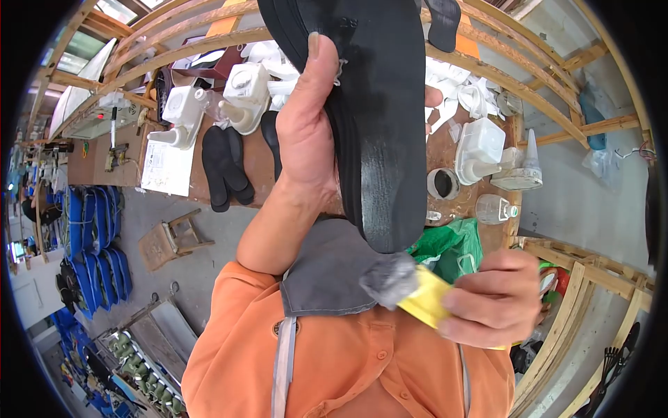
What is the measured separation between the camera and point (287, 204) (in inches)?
7.59

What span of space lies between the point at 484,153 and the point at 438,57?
334 mm

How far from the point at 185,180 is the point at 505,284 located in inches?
32.77

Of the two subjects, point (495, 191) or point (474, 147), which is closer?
point (474, 147)

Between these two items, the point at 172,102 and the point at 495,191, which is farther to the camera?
the point at 495,191

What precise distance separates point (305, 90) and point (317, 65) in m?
0.017

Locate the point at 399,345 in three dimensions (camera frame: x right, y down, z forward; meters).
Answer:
(0.070, 0.138, 0.193)

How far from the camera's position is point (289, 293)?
0.794 ft

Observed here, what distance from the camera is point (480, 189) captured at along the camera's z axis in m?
0.600

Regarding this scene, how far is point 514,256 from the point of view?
0.119 meters

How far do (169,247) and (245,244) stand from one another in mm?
991

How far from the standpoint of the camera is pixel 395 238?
0.482ft

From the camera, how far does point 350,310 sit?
0.217 m

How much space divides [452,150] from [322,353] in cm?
65.5

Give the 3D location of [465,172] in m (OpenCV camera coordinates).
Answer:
(0.391, -0.128, 0.545)

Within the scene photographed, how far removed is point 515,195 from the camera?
59.3 centimetres

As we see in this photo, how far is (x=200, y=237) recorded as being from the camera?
51.11 inches

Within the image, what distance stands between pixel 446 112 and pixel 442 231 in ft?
1.272

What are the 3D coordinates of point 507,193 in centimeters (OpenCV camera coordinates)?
(63.0, -8.0, 59.2)

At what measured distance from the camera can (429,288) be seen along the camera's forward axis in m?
0.136
